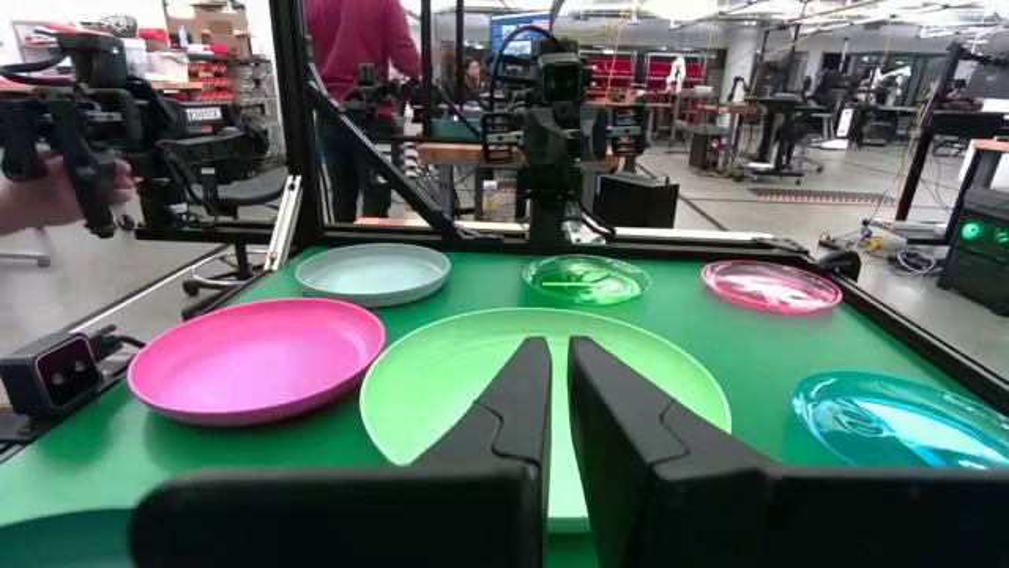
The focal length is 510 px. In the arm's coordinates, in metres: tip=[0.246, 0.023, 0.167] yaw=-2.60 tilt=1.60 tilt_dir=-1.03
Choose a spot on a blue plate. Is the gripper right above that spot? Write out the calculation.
Blue plate: at (888, 420)
Going straight down, the gripper lands: below the image
Error right in the image ≈ 0.285 m
Error up in the image ≈ 0.230 m
Image right, in the arm's axes = (cos(yaw), sin(yaw)) = (cos(-2.60), sin(-2.60)) = (-0.857, -0.516)
Image up, in the arm's axes = (-sin(yaw), cos(yaw)) = (0.516, -0.857)
Move = error right × image right + error up × image up = 0.285 × (-0.857, -0.516) + 0.230 × (0.516, -0.857) = (-0.126, -0.344) m
Goal = tip + move = (0.246, 0.023) + (-0.126, -0.344) = (0.120, -0.321) m
Length of the move = √((-0.126)² + (-0.344)²) = 0.366 m
Lined up (within 0.02 m)? 0.366 ≥ 0.02, so no
